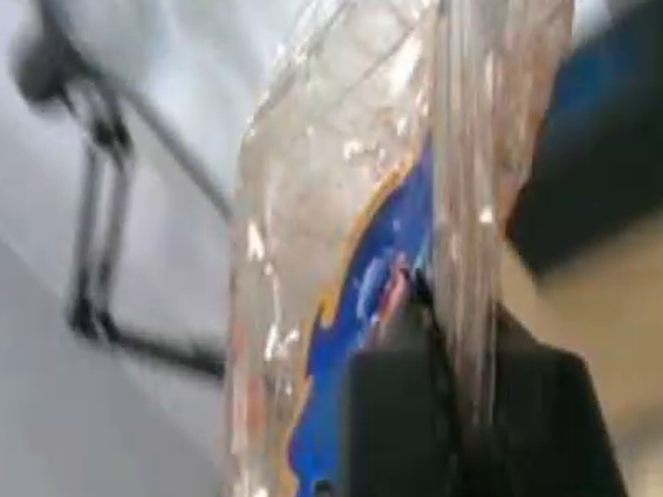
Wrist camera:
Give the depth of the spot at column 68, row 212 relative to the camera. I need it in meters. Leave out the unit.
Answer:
1.201
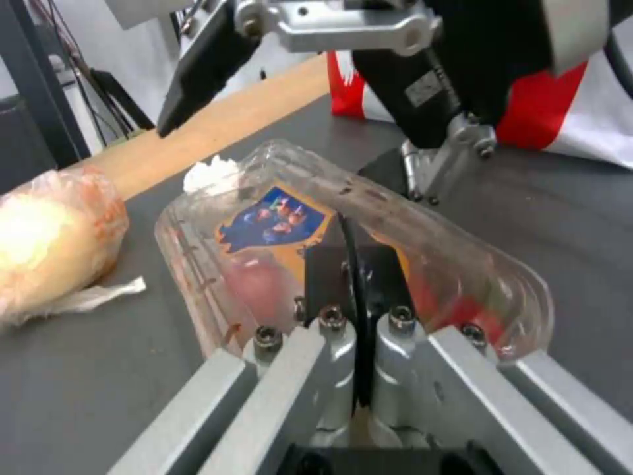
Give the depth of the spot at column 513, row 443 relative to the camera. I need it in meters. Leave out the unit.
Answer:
0.061
